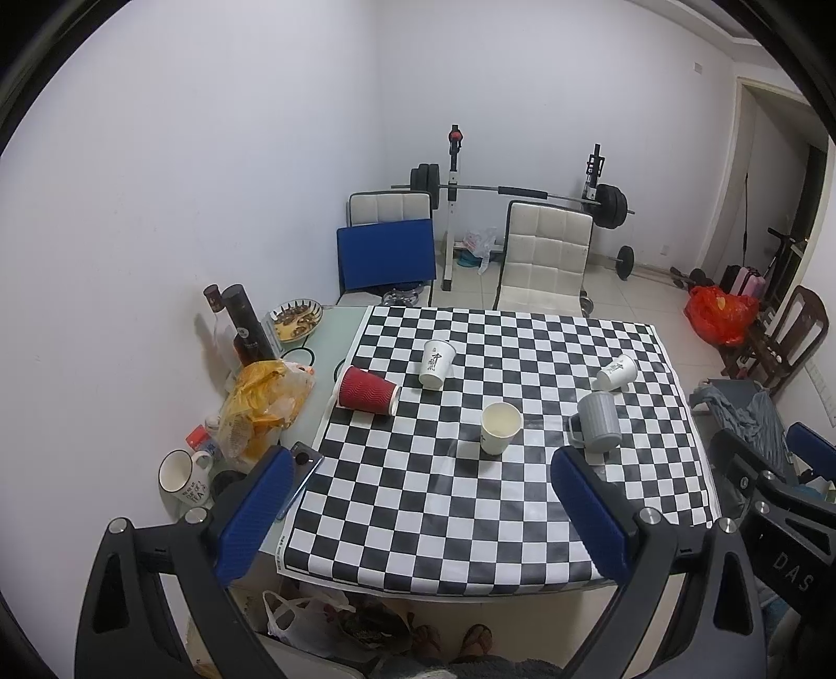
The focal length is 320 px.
[request] Should a centred tool travel towards or away from the right side of the frame to grab the yellow bag at 262,408?
Options: towards | away from
[reply] away from
[request] If x-coordinates increased from the right edge toward the left edge, would the grey mug at 599,429 have a higher x-coordinate than the white mug at 183,476?
Options: yes | no
[reply] no
